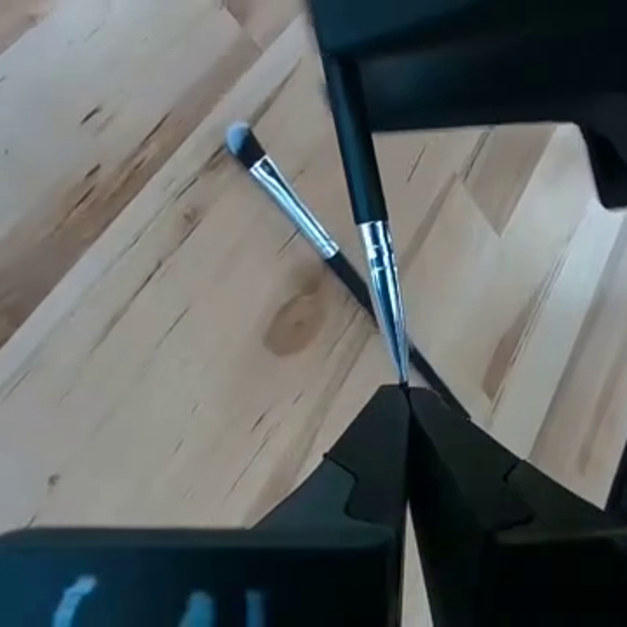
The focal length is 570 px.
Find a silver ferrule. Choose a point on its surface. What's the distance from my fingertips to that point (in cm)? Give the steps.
Where the fingertips would meet: pixel (413, 418), depth: about 11.0 cm
Silver ferrule: pixel (265, 173), depth: about 18.3 cm
Ahead = object depth - fingertip depth = 18.3 - 11.0 = 7.3 cm
Right of the fingertips: about -4.1 cm
Down from the fingertips: about -6.6 cm
Total distance = sqrt(ahead^2 + right^2 + down^2) = sqrt(7.3^2 + (-4.1)^2 + (-6.6)^2) = 10.7 cm
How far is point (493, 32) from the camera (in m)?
0.10
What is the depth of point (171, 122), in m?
0.16
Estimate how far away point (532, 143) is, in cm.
28.3
